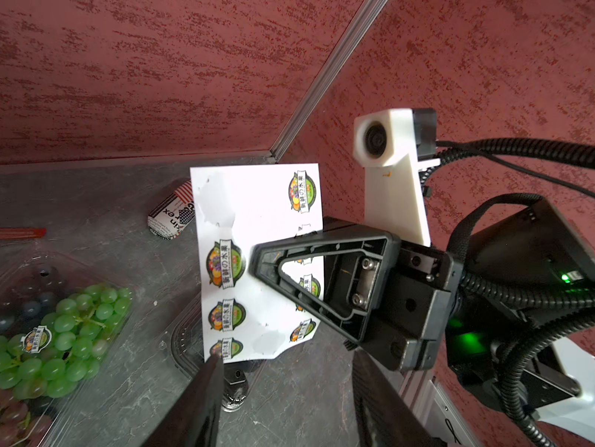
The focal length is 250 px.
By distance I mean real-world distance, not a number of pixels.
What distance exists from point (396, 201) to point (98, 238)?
0.469 meters

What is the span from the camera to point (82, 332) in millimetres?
283

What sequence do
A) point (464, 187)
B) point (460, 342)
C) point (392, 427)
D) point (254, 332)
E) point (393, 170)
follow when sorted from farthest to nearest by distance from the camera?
1. point (464, 187)
2. point (460, 342)
3. point (393, 170)
4. point (254, 332)
5. point (392, 427)

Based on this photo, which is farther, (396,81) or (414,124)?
(396,81)

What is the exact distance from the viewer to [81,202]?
422 millimetres

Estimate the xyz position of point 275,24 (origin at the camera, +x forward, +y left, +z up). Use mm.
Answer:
(492, 44, 368)

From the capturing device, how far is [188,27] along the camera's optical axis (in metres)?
0.397

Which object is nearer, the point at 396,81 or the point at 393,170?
the point at 393,170

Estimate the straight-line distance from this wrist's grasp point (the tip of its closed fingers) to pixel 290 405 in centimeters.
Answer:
44.3

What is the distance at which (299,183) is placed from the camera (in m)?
0.139

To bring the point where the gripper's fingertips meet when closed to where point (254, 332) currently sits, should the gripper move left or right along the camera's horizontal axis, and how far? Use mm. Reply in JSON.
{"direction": "left", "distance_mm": 21}

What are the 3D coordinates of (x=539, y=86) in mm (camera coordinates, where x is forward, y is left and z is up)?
(471, -439, 233)

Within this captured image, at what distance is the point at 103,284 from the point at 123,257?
0.295 ft

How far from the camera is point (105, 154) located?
49.5cm

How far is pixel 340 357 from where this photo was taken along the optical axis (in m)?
0.570

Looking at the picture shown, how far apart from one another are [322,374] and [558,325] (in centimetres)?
44.3

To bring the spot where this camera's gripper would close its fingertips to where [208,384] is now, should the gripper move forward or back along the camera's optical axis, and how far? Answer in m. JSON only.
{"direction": "back", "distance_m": 0.019}

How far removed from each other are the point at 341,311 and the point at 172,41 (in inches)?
18.54

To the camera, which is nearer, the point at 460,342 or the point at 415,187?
the point at 415,187

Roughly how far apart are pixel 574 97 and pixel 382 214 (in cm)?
53.4

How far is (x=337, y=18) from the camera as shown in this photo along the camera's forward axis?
0.579 meters

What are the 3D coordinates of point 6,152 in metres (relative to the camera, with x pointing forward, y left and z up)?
(0.387, 0.474, 0.109)

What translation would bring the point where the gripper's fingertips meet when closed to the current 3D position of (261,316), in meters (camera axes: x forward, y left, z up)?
(0.044, 0.017, 0.001)

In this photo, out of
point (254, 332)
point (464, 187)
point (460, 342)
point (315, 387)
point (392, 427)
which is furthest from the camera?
point (464, 187)

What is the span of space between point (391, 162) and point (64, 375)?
1.219ft

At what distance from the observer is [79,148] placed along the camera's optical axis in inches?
17.90

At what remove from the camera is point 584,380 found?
207 millimetres
